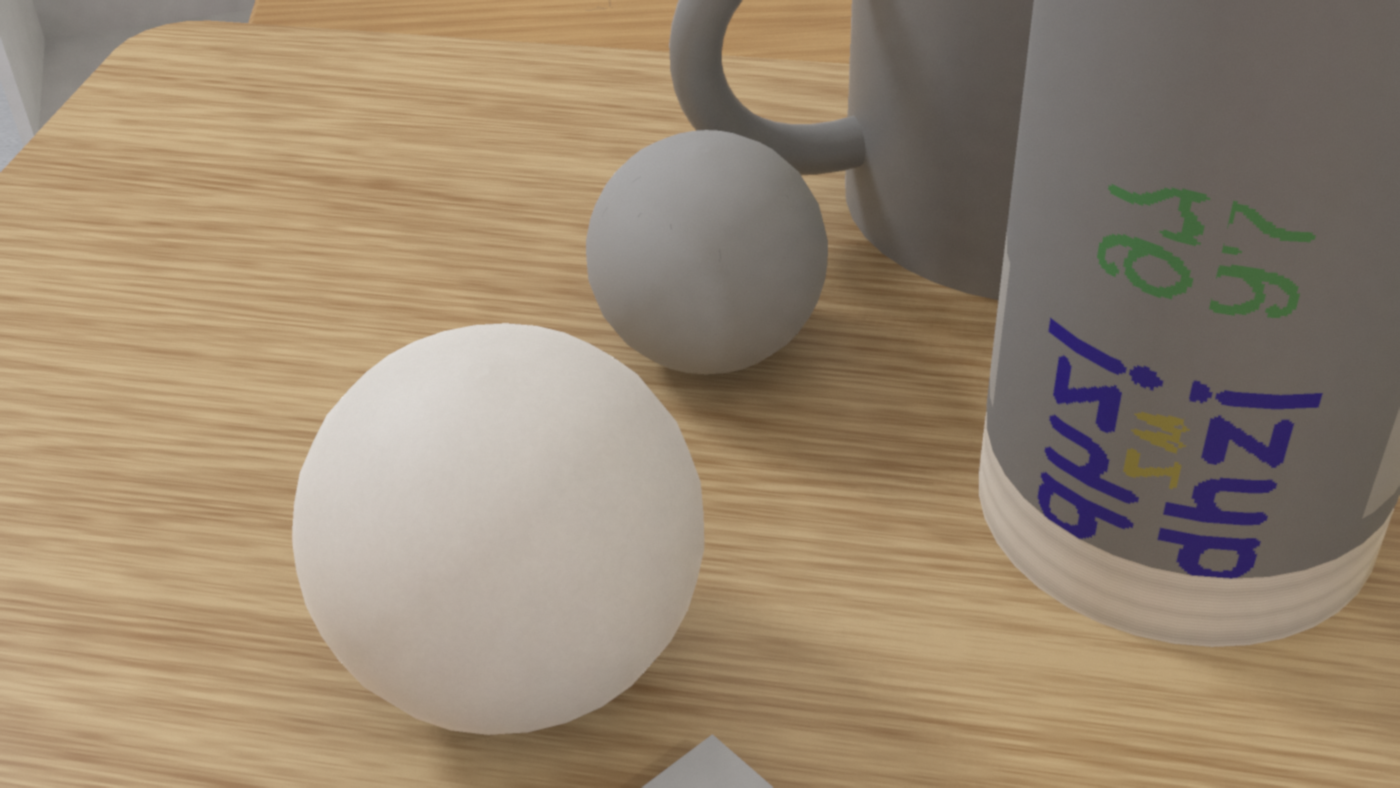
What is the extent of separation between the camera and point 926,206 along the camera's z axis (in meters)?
0.30

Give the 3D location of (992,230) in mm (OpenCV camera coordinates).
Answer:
(54, -30, 300)

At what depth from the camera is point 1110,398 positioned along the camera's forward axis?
0.22m

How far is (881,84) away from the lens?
0.987 feet

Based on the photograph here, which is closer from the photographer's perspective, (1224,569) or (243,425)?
(1224,569)

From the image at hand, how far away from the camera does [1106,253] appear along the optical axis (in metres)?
0.21

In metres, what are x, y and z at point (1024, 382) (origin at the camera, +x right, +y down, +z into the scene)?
(0.047, -0.002, 0.237)

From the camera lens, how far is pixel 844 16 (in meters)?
0.40

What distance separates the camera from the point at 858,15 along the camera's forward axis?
30.4cm

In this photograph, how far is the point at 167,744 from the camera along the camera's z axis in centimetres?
23.5

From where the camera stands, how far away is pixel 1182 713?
0.23 m

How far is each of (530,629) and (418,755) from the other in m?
0.04

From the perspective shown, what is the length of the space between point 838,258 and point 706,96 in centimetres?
4.4

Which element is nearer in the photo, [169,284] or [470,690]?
[470,690]

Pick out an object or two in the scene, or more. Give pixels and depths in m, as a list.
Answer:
- ball [706,252]: 0.266 m

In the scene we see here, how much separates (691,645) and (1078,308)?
77 millimetres

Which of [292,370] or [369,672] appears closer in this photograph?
[369,672]
